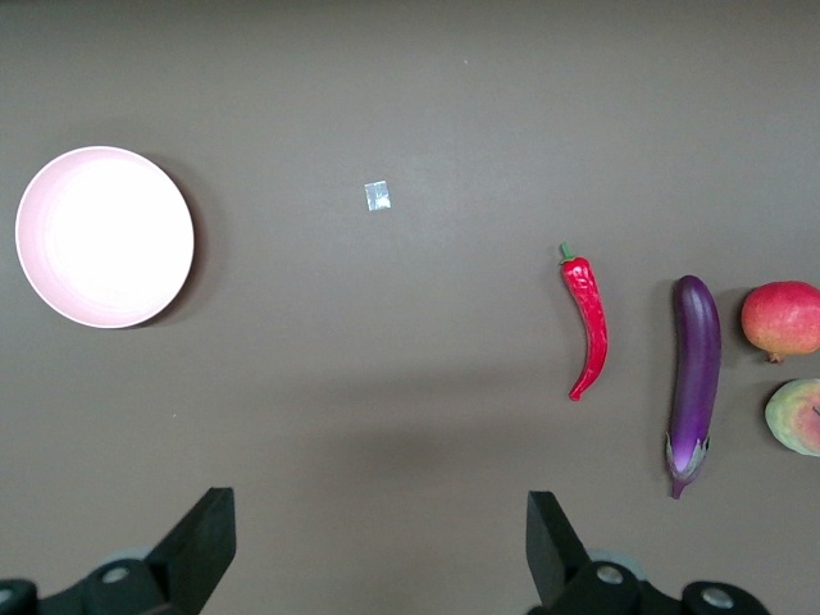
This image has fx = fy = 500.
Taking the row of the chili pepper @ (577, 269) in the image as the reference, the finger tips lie below it.
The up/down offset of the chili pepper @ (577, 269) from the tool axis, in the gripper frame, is 76 millimeters up.
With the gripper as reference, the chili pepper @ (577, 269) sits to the right.
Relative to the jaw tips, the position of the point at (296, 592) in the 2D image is lower.
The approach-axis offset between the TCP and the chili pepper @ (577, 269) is 376 millimeters.
